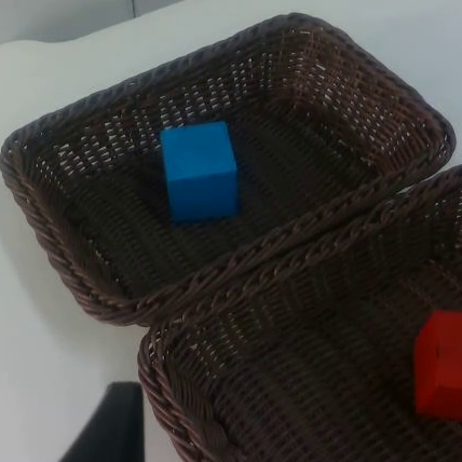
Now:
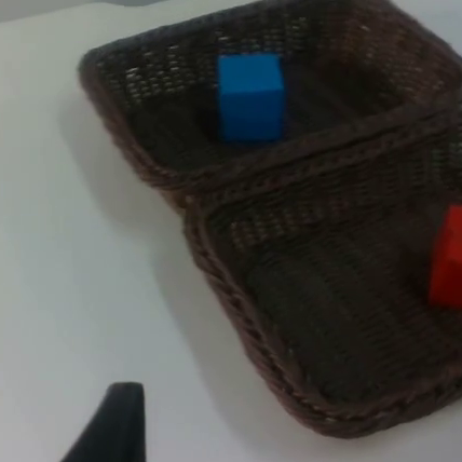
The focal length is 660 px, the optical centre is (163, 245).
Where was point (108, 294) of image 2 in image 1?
[64, 432]
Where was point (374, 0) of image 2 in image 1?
[327, 35]
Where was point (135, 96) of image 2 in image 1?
[69, 174]
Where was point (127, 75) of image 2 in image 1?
[59, 153]
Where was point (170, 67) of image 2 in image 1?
[106, 136]
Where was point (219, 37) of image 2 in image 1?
[159, 96]
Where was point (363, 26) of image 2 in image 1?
[317, 64]
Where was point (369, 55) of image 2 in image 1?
[326, 97]
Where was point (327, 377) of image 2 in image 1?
out of view
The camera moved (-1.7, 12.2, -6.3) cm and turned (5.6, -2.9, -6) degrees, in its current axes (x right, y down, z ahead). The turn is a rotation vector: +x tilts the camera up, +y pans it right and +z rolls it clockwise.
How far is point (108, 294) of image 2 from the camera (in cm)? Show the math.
Match in image 1: (64, 432)
Lens distortion: small
Corrected for the turn = (64, 432) rotated by (-5.6, 2.9, 6) degrees = (72, 492)
Disparity in y = 492 - 294 = 198 px
Pixels from centre = 492 - 245 = 247 px
Depth = (focal length * move down - pixels from centre * move ahead) / disparity = (660 * 12.2 - 247 * (-6.3)) / 198 = (8052 - (-1556.1)) / 198 = 9608.1 / 198 = 48.5 cm
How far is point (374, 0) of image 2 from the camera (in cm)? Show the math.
Match in image 1: (327, 35)
Lens distortion: small
Corrected for the turn = (327, 35) rotated by (-5.6, 2.9, 6) degrees = (376, 121)
Disparity in y = 121 - 0 = 121 px
Pixels from centre = 121 - 245 = -124 px
Depth = (focal length * move down - pixels from centre * move ahead) / disparity = (660 * 12.2 - (-124) * (-6.3)) / 121 = (8052 - 781.2) / 121 = 7270.8 / 121 = 60.1 cm
